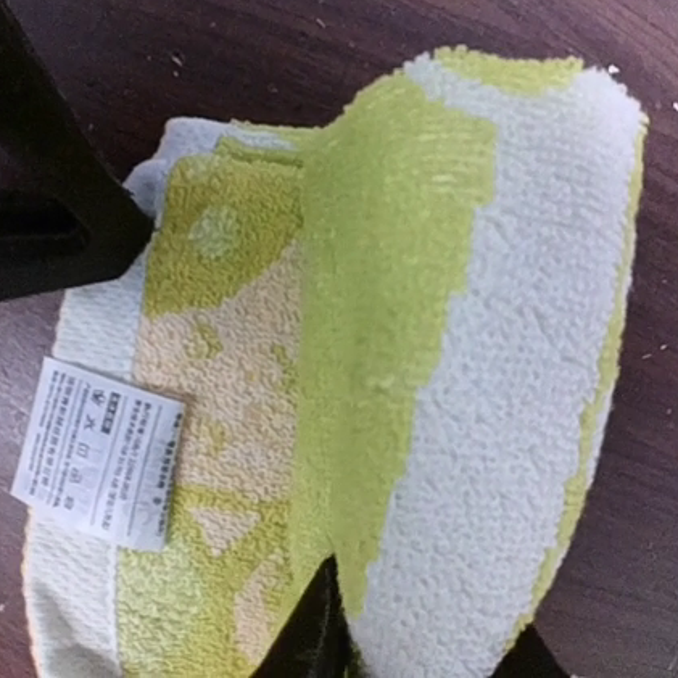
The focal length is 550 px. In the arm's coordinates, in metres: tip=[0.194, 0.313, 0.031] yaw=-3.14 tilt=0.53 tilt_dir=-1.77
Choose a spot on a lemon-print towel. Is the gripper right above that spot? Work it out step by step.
Lemon-print towel: at (459, 218)
Spot straight below the gripper: (394, 541)
Gap right in the image ≈ 0.001 m
Gap up in the image ≈ 0.058 m
Image right, in the arm's axes = (cos(yaw), sin(yaw)) = (cos(-3.14), sin(-3.14)) = (-1.000, -0.002)
Image up, in the arm's axes = (-sin(yaw), cos(yaw)) = (0.002, -1.000)
Move = gap right × image right + gap up × image up = 0.001 × (-1.000, -0.002) + 0.058 × (0.002, -1.000) = (-0.001, -0.058) m
Goal = tip + move = (0.194, 0.313) + (-0.001, -0.058) = (0.193, 0.255) m
Length of the move = √((-0.001)² + (-0.058)²) = 0.058 m
Lined up (within 0.02 m)? 0.058 ≥ 0.02, so no
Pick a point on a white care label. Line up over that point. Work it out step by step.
White care label: at (102, 440)
Spot straight below the gripper: (394, 541)
Gap right in the image ≈ -0.058 m
Gap up in the image ≈ 0.026 m
Image right, in the arm's axes = (cos(yaw), sin(yaw)) = (cos(-3.14), sin(-3.14)) = (-1.000, -0.002)
Image up, in the arm's axes = (-sin(yaw), cos(yaw)) = (0.002, -1.000)
Move = gap right × image right + gap up × image up = -0.058 × (-1.000, -0.002) + 0.026 × (0.002, -1.000) = (0.058, -0.026) m
Goal = tip + move = (0.194, 0.313) + (0.058, -0.026) = (0.252, 0.287) m
Length of the move = √(0.058² + (-0.026)²) = 0.064 m
Already lined up (within 0.02 m)? 0.064 ≥ 0.02, so no
